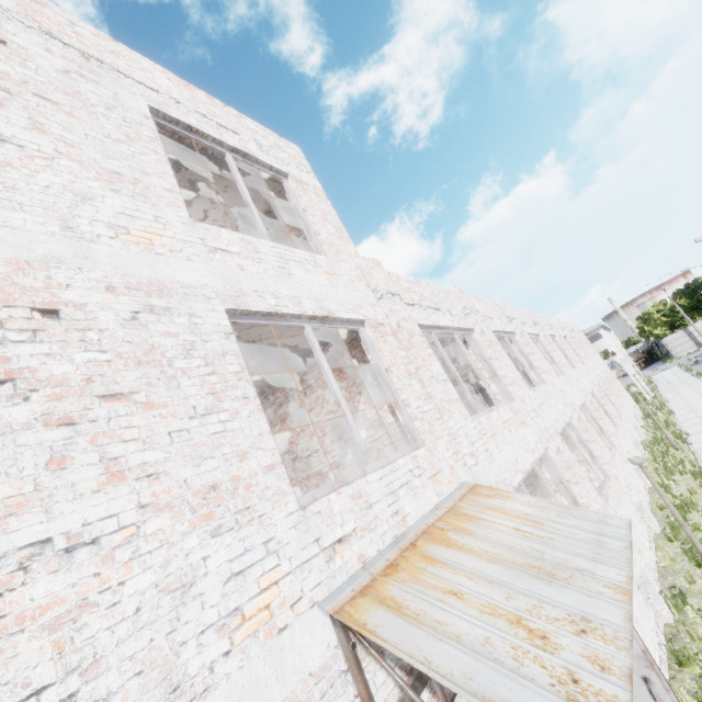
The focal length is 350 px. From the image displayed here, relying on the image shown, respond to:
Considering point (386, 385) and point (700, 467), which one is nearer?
point (386, 385)

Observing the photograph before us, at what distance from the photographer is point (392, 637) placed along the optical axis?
244 centimetres

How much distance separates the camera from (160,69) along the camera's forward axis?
18.7 ft

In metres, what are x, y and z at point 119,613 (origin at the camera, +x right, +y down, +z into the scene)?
(-1.31, 1.49, 1.99)

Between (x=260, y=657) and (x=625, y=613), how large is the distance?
2.67 meters

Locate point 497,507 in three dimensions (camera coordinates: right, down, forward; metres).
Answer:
(1.82, 1.94, 4.36)

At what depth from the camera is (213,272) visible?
399 cm

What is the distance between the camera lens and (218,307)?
3758mm

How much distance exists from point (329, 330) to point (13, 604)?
5072 millimetres

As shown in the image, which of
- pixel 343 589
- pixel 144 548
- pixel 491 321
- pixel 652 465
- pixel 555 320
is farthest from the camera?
pixel 555 320

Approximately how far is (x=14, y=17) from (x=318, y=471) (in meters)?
7.72

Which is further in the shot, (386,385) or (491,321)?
(491,321)

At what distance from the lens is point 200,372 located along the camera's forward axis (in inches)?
125

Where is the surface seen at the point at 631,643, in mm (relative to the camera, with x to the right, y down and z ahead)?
(1892, 1973, 2369)

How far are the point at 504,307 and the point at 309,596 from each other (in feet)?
42.9

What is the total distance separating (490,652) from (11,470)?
316 cm

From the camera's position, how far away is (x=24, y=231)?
279 centimetres

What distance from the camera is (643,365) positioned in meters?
66.2

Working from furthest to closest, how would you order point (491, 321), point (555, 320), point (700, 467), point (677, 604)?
point (555, 320) > point (700, 467) > point (491, 321) > point (677, 604)

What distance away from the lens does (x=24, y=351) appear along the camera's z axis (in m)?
2.36

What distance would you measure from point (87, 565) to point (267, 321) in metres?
2.85

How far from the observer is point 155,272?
344cm

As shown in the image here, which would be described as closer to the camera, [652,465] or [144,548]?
[144,548]
